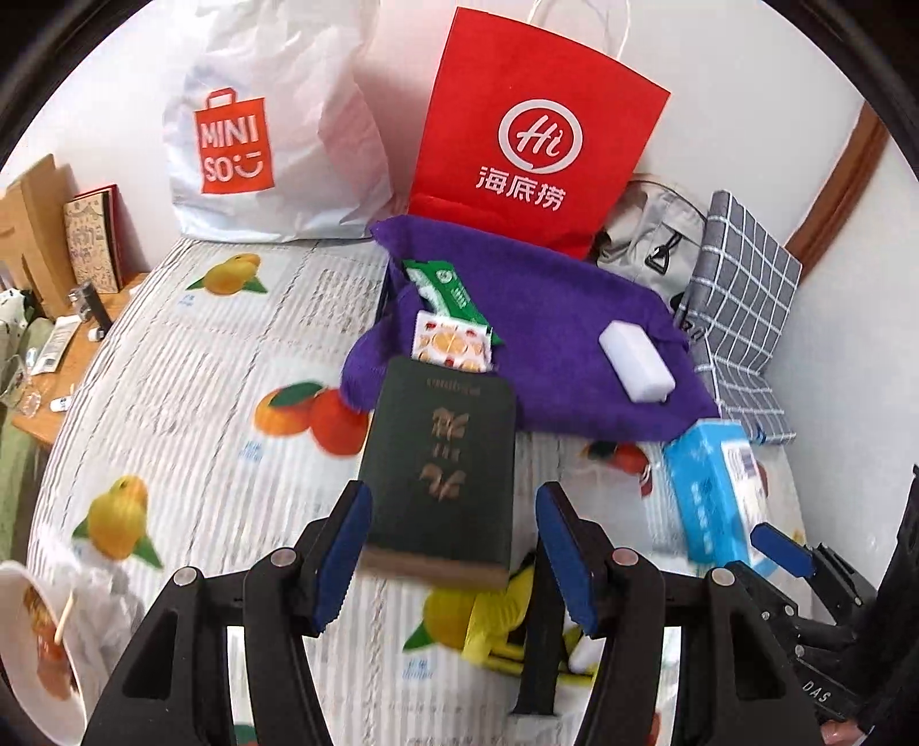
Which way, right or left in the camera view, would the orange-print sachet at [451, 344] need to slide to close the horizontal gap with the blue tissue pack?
right
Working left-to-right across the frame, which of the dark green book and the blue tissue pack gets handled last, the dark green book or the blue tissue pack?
the blue tissue pack
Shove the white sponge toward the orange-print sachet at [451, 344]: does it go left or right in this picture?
left
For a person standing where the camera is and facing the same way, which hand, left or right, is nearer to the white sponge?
right
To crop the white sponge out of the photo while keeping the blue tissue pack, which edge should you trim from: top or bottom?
top
